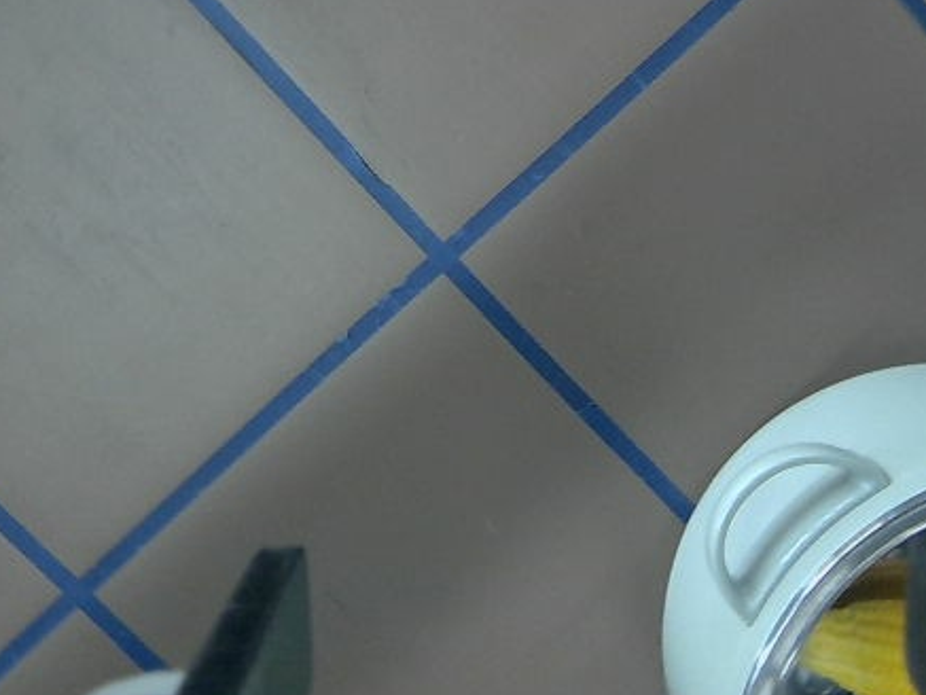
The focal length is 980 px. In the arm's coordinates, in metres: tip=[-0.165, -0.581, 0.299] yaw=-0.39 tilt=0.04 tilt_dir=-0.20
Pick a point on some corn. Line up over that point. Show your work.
Corn: at (852, 649)
Where the gripper would land: (526, 273)
Error right in the picture ≈ 0.131 m
Error up in the picture ≈ -0.150 m
Picture right, in the arm's axes = (cos(yaw), sin(yaw)) = (cos(-0.39), sin(-0.39)) = (0.925, -0.380)
Picture up, in the arm's axes = (-sin(yaw), cos(yaw)) = (0.380, 0.925)
Move = error right × picture right + error up × picture up = 0.131 × (0.925, -0.380) + (-0.150) × (0.380, 0.925) = (0.064, -0.189) m
Goal = tip + move = (-0.165, -0.581) + (0.064, -0.189) = (-0.101, -0.770) m
Length of the move = √(0.064² + (-0.189)²) = 0.200 m
Lined up to begin with (within 0.02 m)? 0.200 ≥ 0.02, so no
